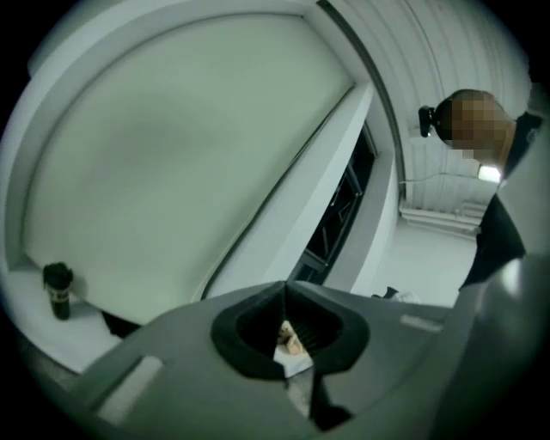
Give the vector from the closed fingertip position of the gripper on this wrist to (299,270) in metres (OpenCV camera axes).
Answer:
(0.179, 0.429, 1.017)

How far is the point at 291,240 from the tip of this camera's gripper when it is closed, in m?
0.24

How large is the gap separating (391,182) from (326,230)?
0.86 metres

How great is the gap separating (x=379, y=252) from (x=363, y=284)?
391 mm

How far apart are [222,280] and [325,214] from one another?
1079 millimetres

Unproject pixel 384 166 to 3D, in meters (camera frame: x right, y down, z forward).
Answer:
(1.108, -0.543, 1.084)

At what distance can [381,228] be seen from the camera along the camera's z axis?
0.99 meters

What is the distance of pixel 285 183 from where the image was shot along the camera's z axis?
0.50 meters

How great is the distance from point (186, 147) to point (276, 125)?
319mm

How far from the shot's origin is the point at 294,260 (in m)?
0.37

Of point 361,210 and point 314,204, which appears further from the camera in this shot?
point 361,210

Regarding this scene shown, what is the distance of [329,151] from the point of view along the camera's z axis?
1.416 feet

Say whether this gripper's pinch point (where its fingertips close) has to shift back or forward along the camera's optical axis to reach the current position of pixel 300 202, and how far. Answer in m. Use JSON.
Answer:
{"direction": "forward", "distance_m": 0.275}

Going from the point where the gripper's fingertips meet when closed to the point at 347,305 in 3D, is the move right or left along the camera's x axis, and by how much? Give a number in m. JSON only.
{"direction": "right", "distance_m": 0.031}

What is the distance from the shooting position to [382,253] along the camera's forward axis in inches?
49.62

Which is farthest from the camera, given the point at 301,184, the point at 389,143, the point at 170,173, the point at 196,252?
the point at 389,143

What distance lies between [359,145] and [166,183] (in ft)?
5.61

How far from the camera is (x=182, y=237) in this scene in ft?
1.04

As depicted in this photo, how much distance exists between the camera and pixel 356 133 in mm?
489

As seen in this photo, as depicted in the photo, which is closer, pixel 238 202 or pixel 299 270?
pixel 238 202

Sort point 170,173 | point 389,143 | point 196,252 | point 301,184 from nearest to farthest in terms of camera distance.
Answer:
point 170,173 < point 196,252 < point 301,184 < point 389,143

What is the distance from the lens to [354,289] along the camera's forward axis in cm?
82.4

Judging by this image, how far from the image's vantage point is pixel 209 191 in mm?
342

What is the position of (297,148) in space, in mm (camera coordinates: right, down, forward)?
(79, -295, 506)

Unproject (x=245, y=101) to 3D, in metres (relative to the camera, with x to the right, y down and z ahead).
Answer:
(-0.112, -0.384, 0.335)

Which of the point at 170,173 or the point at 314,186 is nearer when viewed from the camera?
the point at 170,173

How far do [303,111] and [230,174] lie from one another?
0.45 meters
